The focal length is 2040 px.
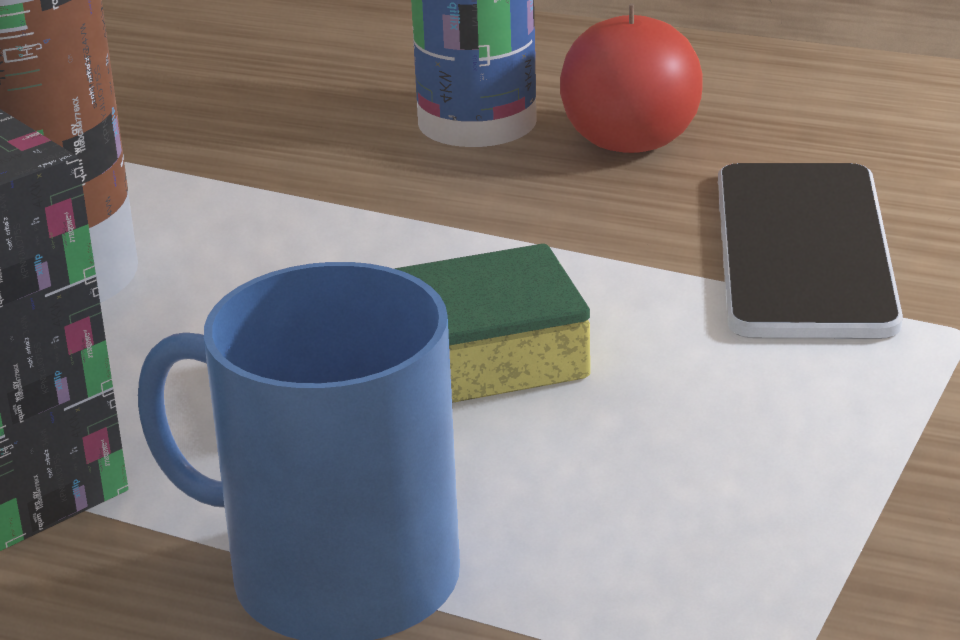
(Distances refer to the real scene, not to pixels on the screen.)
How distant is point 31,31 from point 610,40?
0.31m

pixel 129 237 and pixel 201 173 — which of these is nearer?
pixel 129 237

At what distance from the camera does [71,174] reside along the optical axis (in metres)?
0.75

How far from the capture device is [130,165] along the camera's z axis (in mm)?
1084

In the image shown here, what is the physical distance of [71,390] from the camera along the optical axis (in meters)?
0.79

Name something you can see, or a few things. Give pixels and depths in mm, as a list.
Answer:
- phone (805, 252): 962 mm

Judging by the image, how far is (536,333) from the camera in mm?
870

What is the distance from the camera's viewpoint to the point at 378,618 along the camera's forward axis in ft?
2.43

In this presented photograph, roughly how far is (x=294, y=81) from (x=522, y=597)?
1.602 ft

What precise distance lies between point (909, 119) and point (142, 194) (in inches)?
16.17

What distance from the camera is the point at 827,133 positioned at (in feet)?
3.57

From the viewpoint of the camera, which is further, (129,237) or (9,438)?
(129,237)

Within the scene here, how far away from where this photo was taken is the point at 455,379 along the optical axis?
86.9cm

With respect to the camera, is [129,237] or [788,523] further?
[129,237]

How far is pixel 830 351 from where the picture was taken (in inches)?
35.52

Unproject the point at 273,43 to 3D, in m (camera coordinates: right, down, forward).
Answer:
(-0.123, -0.165, 1.218)

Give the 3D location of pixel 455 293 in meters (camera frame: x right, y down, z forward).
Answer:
(-0.011, -0.012, 0.886)

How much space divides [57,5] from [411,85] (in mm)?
311
